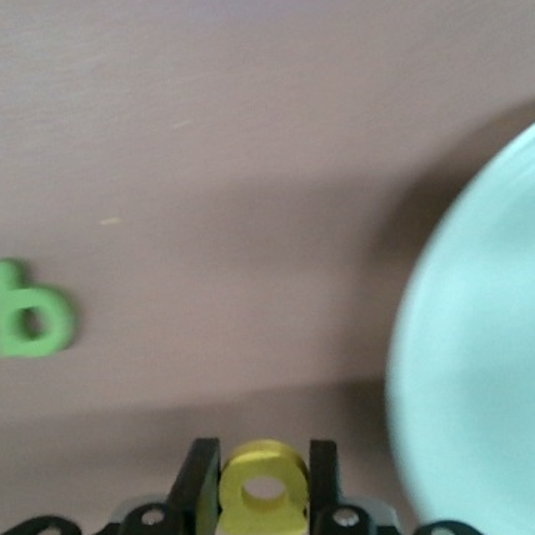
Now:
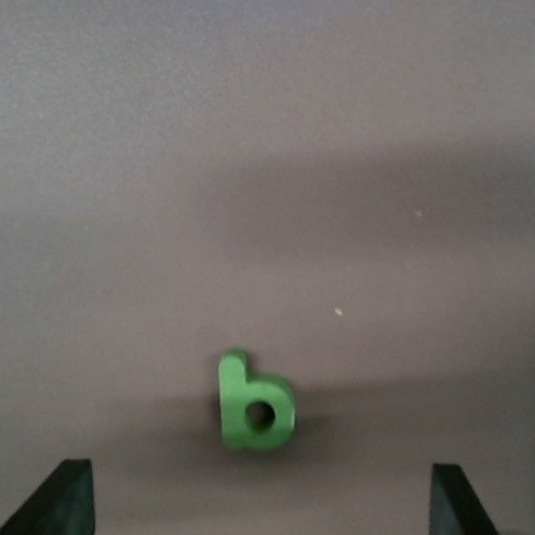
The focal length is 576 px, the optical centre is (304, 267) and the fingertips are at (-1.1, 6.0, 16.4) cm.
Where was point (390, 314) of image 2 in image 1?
[165, 223]
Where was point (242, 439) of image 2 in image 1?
[12, 345]
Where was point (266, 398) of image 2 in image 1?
[35, 305]
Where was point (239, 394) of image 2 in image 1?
[7, 302]
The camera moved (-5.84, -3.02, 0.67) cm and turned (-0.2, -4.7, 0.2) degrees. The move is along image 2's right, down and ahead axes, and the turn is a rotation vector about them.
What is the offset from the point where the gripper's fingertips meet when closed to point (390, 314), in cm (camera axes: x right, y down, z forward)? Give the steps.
Match in image 1: (165, 223)
Lens distortion: small
Without the rotation = (165, 223) rotated by (0.2, 4.7, -0.2) degrees = (214, 222)
Disparity in x = 214 − 390 = -176 px
Pixels from centre = 214 − 304 = -90 px
Depth = (focal length × move right − pixels from centre × move ahead) ÷ disparity = (576 × (-5.84) − (-90) × 0.67) ÷ (-176) = (-3363.84 − (-60.3)) ÷ (-176) = -3303.54 ÷ (-176) = 18.8 cm
Right of the camera = (x − centre x) × depth ÷ focal length = (390 − 304) × 18.8 ÷ 576 = 2.8 cm
Down from the camera = (y − centre y) × depth ÷ focal length = (314 − 267) × 18.8 ÷ 576 = 1.5 cm
From the fingertips = (right, down, depth) − fingertips = (2.8, 1.5, 18.8) − (-1.1, 6.0, 16.4) = (3.9, -4.5, 2.4) cm
Between the fingers? no
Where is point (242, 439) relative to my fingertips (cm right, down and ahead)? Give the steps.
Match in image 1: (12, 345)
Lens distortion: small
Without the rotation = (12, 345) rotated by (0.2, 4.7, -0.2) degrees = (70, 341)
Disparity in x = 70 − 242 = -172 px
Pixels from centre = 70 − 304 = -234 px
Depth = (focal length × move right − pixels from centre × move ahead) ÷ disparity = (576 × (-5.84) − (-234) × 0.67) ÷ (-172) = (-3363.84 − (-156.78)) ÷ (-172) = -3207.06 ÷ (-172) = 18.6 cm
Right of the camera = (x − centre x) × depth ÷ focal length = (242 − 304) × 18.6 ÷ 576 = -2.0 cm
Down from the camera = (y − centre y) × depth ÷ focal length = (439 − 267) × 18.6 ÷ 576 = 5.6 cm
From the fingertips = (right, down, depth) − fingertips = (-2.0, 5.6, 18.6) − (-1.1, 6.0, 16.4) = (-0.9, -0.4, 2.2) cm
Between the fingers? no
